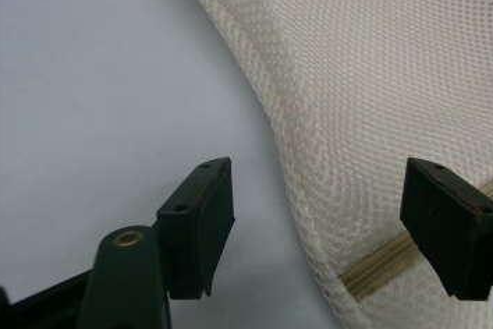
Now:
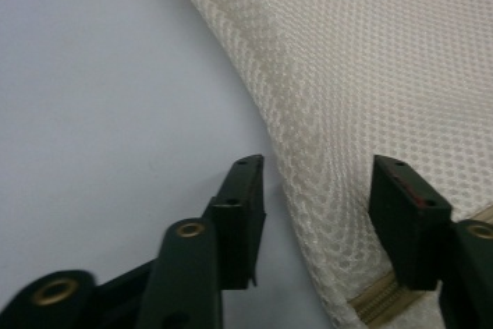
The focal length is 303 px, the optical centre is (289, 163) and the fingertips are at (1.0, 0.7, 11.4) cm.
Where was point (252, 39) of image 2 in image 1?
[258, 42]
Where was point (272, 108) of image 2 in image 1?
[275, 105]
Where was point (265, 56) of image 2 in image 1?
[269, 58]
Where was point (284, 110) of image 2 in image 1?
[286, 108]
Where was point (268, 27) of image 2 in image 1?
[272, 31]
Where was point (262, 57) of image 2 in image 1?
[267, 59]
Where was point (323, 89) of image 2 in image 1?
[322, 90]
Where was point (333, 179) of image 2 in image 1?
[328, 169]
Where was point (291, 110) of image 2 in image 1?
[291, 108]
